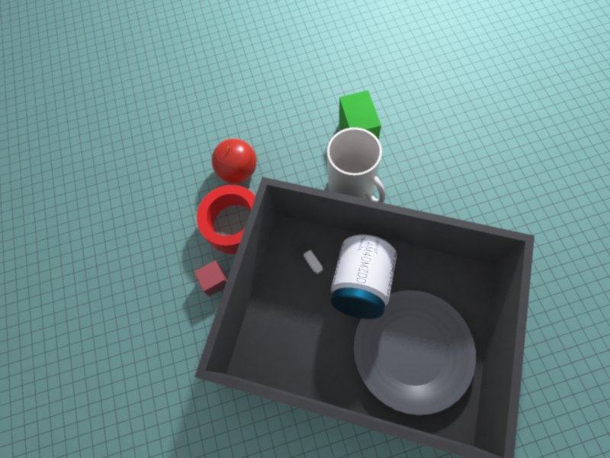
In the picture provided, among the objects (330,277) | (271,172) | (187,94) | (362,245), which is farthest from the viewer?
(187,94)

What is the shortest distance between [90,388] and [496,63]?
939mm

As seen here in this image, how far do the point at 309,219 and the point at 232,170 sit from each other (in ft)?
0.511

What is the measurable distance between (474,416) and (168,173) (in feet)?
2.150

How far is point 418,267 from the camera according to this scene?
2.324 ft

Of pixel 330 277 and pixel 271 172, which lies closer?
pixel 330 277

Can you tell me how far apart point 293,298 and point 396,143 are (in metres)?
0.347

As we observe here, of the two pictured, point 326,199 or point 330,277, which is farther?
point 330,277

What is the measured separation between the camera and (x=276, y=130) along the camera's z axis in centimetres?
82.3

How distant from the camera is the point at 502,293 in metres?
0.639

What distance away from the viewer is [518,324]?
554 millimetres

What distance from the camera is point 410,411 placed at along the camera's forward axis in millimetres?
616

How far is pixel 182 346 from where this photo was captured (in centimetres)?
68.9

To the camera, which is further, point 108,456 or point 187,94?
point 187,94

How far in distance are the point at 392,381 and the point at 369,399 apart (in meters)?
0.044

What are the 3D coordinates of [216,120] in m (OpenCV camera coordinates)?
(-0.173, -0.212, 0.840)

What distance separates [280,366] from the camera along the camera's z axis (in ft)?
2.186

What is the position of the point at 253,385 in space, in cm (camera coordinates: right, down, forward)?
(-6.6, 20.0, 54.8)

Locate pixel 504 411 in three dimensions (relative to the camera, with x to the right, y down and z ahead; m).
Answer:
(0.248, 0.226, 0.532)

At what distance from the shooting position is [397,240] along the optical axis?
71.7cm

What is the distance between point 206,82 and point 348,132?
361 millimetres

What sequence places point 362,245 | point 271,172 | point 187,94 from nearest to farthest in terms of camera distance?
point 362,245 < point 271,172 < point 187,94

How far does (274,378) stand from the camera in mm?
660
